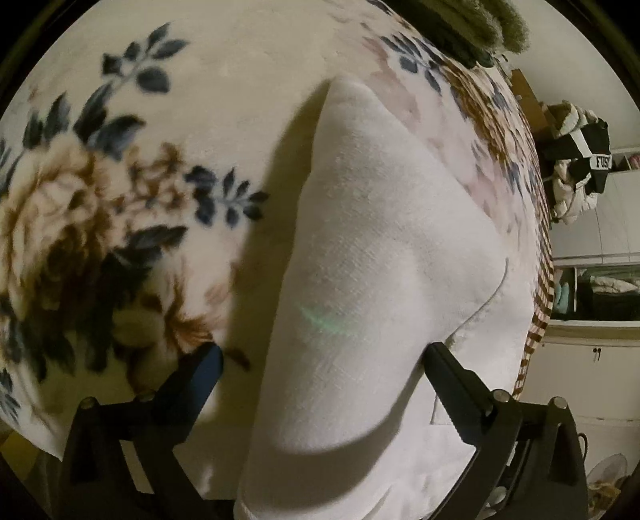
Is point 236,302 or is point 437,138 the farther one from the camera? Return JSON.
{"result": "point 437,138"}
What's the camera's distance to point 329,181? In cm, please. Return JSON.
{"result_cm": 9.3}
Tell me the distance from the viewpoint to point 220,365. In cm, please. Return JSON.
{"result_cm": 9.3}
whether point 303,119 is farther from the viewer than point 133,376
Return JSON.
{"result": true}
